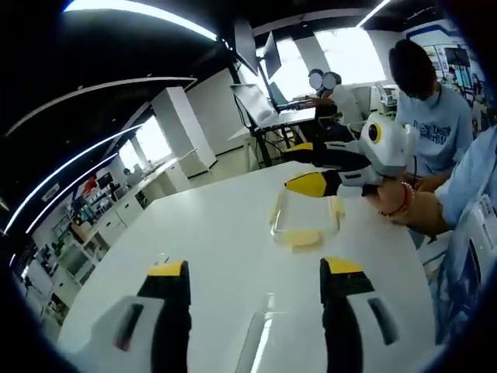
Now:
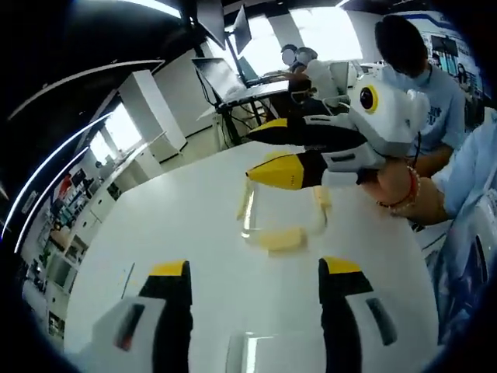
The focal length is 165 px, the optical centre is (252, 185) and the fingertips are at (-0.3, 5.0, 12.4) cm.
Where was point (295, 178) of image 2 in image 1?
[320, 189]
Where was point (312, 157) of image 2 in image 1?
[332, 175]
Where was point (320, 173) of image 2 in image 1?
[336, 187]
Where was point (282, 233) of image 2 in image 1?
[303, 233]
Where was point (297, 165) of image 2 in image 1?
[321, 180]
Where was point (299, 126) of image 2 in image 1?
[322, 149]
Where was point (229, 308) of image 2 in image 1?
[255, 293]
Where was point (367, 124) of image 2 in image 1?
[372, 151]
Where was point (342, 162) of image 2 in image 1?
[352, 179]
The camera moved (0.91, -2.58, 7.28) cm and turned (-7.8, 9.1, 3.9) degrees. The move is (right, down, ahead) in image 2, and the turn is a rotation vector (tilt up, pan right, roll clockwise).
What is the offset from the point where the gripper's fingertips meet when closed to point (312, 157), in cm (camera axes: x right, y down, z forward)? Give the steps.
Match in image 1: (332, 175)
Lens distortion: too large to triangulate
Depth: about 14.0 cm
Right of the camera: about 5.4 cm
Down from the camera: about -2.6 cm
Offset = (right, down, depth) - fingertips = (5.4, -2.6, 14.0) - (-0.3, 5.0, 12.4) = (5.7, -7.6, 1.6) cm
Would closing now pinch that exact spot? no
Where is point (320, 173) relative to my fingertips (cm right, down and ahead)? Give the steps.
Match in image 1: (336, 187)
Lens distortion: too large to triangulate
Depth: about 13.9 cm
Right of the camera: about 6.1 cm
Down from the camera: about -1.1 cm
Offset = (right, down, depth) - fingertips = (6.1, -1.1, 13.9) - (-0.3, 5.0, 12.4) = (6.4, -6.1, 1.5) cm
Would closing now pinch that exact spot? no
